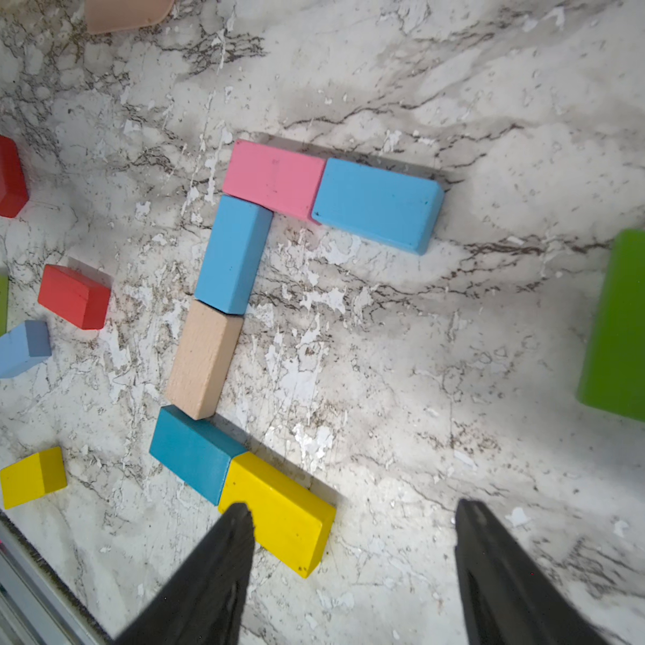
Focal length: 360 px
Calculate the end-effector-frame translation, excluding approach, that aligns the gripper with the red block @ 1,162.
Left by 294 mm, up by 63 mm.

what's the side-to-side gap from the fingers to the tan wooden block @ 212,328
Left by 76 mm.

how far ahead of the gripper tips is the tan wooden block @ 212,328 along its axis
117 mm.

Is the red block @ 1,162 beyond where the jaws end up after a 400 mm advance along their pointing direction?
No.

